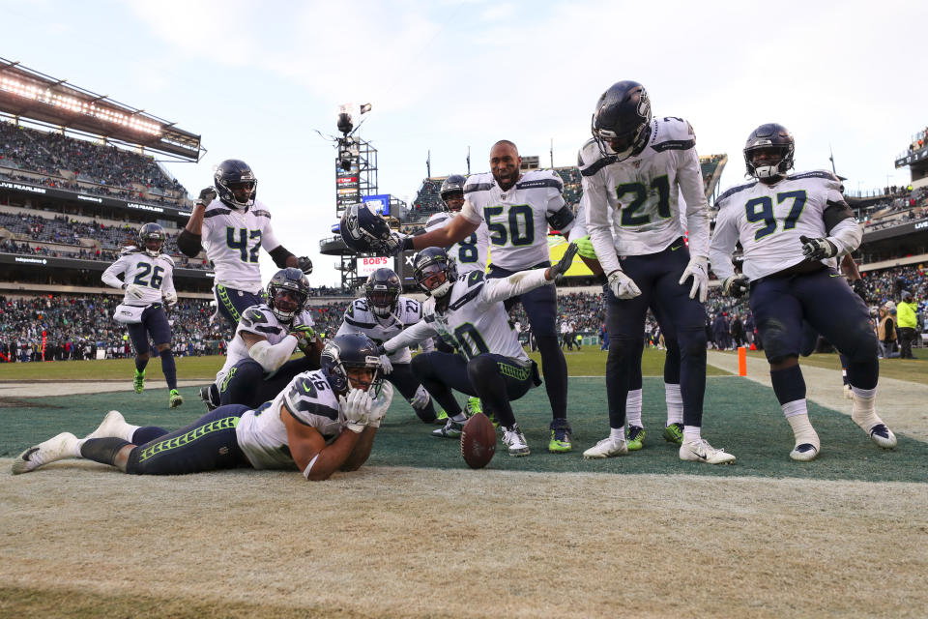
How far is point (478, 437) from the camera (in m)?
3.572
